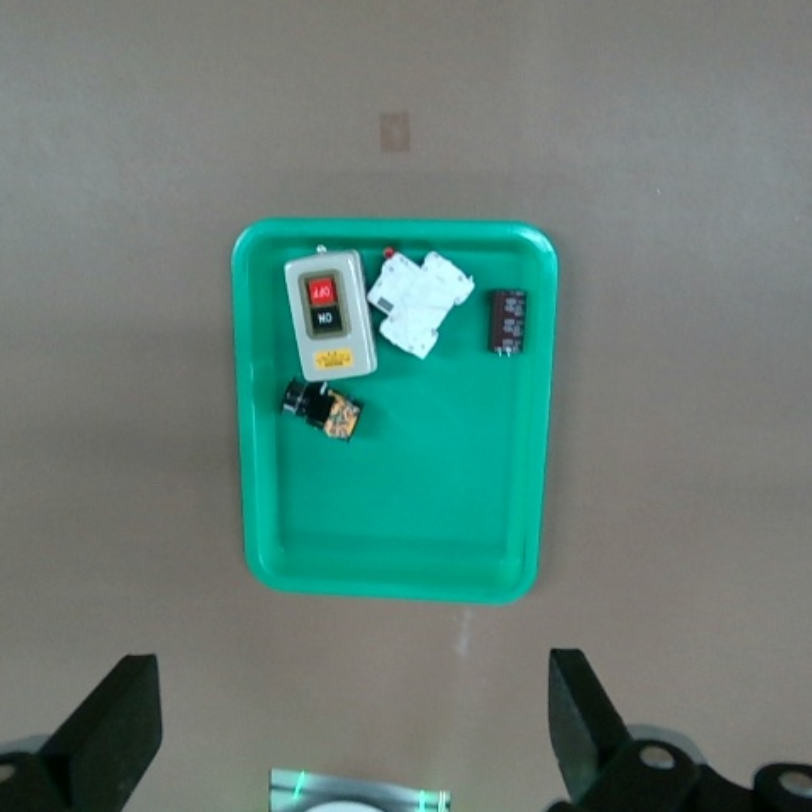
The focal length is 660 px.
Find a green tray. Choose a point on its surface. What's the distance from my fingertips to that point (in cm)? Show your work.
Where the fingertips would meet: pixel (358, 664), depth ~ 16.4 cm
Green tray: pixel (394, 559), depth ~ 62.0 cm
Ahead = object depth - fingertip depth = 62.0 - 16.4 = 45.6 cm
Right of the fingertips ~ 0.6 cm
Down from the fingertips ~ 7.4 cm
Distance = sqrt(ahead**2 + right**2 + down**2) = sqrt(45.6**2 + 0.6**2 + 7.4**2) = 46.2 cm
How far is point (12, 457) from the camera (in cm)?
63.3
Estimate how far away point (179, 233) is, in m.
0.563
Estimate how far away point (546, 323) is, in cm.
52.9
